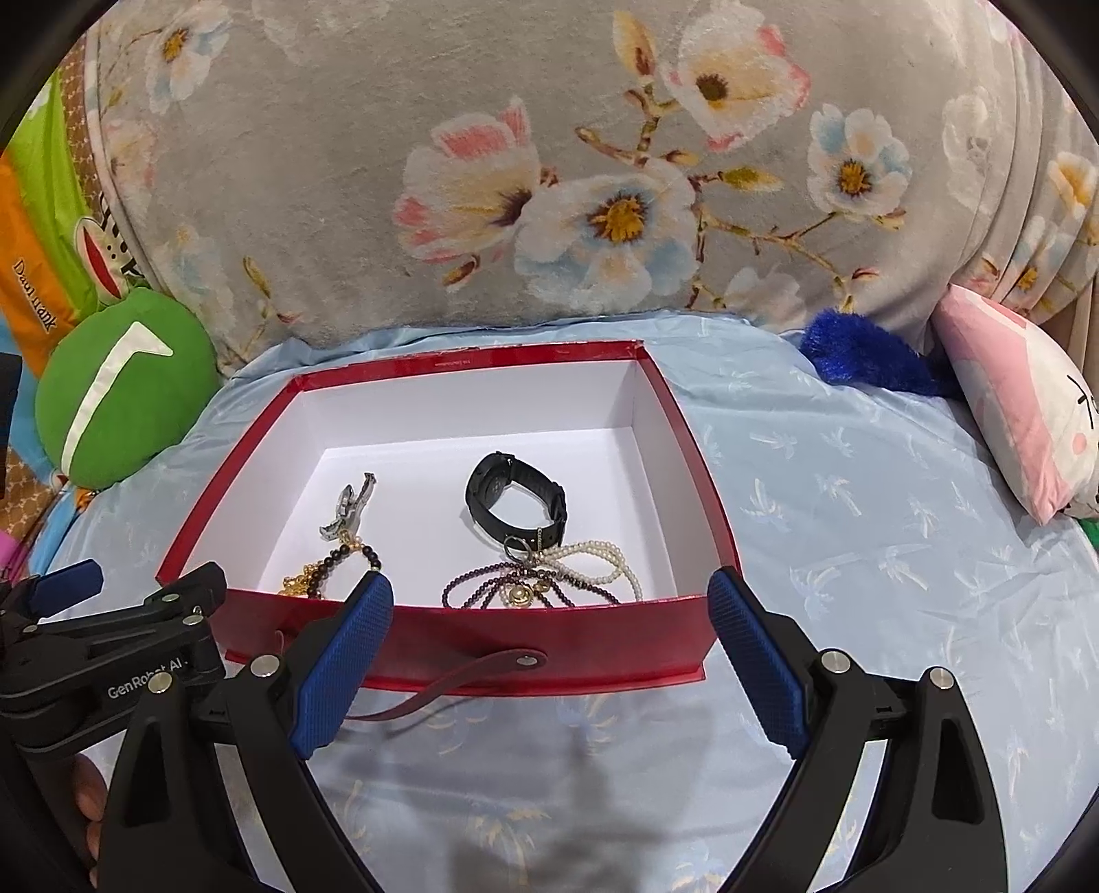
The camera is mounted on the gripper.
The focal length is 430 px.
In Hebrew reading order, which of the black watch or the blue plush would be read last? the black watch
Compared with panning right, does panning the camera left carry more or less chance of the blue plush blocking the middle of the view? less
